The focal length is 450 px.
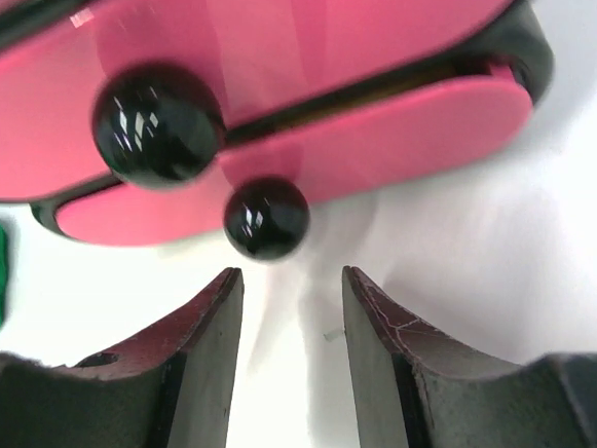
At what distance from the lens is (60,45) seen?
9.8cm

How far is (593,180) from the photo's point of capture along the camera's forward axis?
150 mm

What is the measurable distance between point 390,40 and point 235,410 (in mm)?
142

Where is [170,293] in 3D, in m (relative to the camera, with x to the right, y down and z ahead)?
(-0.059, 0.032, 0.203)

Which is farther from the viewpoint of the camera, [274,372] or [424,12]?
[274,372]

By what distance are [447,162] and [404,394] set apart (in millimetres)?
110

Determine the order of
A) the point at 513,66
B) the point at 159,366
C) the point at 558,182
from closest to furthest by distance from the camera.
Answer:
the point at 159,366 → the point at 513,66 → the point at 558,182

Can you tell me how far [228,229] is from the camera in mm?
149

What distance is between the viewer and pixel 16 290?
0.242 meters

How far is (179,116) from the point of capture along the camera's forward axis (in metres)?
0.098

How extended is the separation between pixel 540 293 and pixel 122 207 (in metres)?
0.149

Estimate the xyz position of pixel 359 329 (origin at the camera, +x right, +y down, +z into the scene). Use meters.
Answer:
(0.015, 0.026, 0.109)

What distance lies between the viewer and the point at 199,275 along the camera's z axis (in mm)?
199

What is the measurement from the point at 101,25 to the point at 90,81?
18 mm

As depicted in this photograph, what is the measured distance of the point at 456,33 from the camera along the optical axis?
0.111 m

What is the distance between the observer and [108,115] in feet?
0.317

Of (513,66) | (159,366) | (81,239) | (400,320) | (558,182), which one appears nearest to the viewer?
(159,366)

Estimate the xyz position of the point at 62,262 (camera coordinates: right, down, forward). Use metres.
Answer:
(-0.126, 0.021, 0.235)

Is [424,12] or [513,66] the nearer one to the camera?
[424,12]

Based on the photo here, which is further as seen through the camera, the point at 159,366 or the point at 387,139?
the point at 387,139

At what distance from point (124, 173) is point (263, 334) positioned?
99 millimetres

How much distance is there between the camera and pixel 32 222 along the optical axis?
255mm
